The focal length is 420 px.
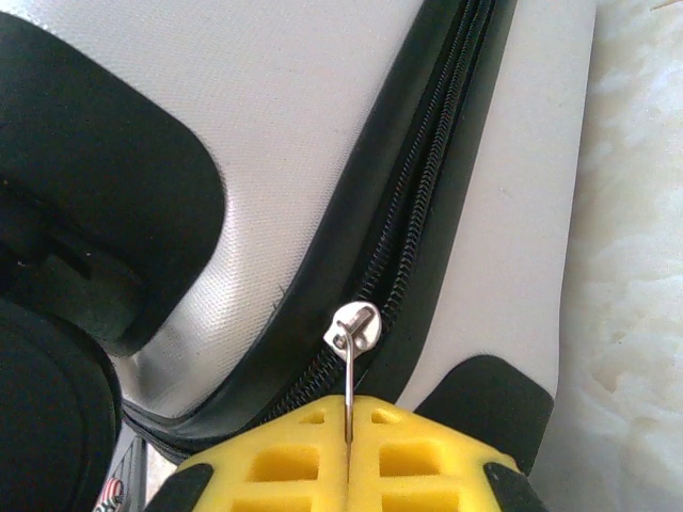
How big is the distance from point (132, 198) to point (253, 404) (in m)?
0.057

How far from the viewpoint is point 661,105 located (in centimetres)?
20.9

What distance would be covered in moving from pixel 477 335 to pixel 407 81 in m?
0.088

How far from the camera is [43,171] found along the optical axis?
0.279ft

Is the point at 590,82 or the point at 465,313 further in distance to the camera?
the point at 590,82

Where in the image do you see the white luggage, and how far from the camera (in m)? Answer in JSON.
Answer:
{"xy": [299, 96], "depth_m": 0.119}

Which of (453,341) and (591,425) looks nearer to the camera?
(453,341)

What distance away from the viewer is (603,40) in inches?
10.52

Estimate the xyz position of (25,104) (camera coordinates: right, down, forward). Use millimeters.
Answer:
(-64, -32, 84)

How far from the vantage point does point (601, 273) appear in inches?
7.56

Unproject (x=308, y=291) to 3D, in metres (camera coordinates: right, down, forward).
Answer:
(-0.008, 0.008, 0.104)

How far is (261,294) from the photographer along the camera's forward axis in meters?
0.101

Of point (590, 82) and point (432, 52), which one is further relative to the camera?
point (590, 82)

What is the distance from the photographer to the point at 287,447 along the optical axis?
7.0cm

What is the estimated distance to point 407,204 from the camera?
0.407 ft

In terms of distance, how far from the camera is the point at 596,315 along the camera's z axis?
7.25 inches

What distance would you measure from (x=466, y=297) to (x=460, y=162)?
0.152 feet
